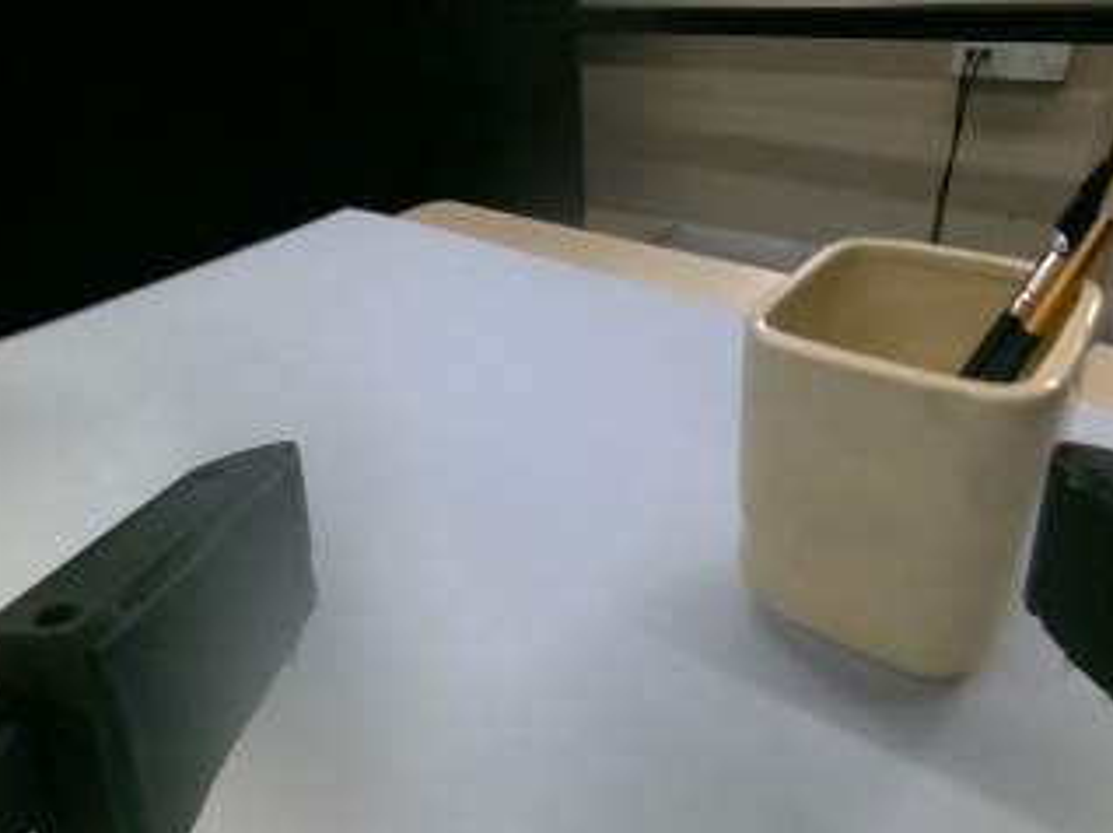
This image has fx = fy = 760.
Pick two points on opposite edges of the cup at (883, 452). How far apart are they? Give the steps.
Actual span ~ 12.8 cm
Opposite edges: (828, 634), (945, 249)
Span in the image = sqrt((945 - 828)**2 + (634 - 249)**2) = 402 px
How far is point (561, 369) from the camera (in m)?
0.420
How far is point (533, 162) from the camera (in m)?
1.329
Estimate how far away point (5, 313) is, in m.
0.757
